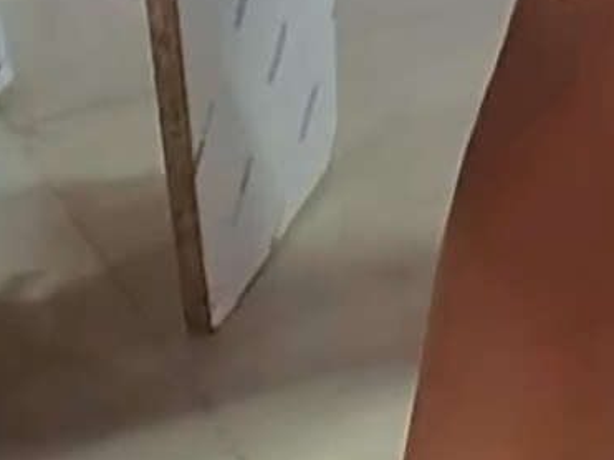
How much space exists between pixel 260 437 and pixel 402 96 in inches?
38.65

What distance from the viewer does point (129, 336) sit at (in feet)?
2.473

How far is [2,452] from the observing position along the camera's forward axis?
662mm

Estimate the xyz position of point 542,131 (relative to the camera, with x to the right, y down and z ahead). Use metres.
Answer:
(0.065, -0.028, 0.342)

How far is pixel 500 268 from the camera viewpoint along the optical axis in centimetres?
34.6

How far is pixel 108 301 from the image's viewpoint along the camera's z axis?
0.768m

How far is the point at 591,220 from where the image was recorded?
33.3 centimetres

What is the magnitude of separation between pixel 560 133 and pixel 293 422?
35.7cm

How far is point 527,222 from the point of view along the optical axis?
342 millimetres

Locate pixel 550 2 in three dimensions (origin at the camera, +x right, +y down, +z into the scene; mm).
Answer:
(68, -64, 344)

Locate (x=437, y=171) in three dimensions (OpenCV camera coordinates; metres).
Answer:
(0.168, -0.077, 1.586)

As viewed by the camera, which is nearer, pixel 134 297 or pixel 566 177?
pixel 566 177

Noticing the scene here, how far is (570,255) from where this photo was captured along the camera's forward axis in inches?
13.18

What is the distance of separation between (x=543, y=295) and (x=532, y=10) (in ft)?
0.273

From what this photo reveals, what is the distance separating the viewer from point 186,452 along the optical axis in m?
0.658

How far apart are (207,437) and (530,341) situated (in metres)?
0.357

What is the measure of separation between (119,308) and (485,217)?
44.7 cm

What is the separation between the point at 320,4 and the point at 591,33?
44.4 centimetres

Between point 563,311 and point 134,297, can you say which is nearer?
point 563,311

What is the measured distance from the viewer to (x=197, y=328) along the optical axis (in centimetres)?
73.9
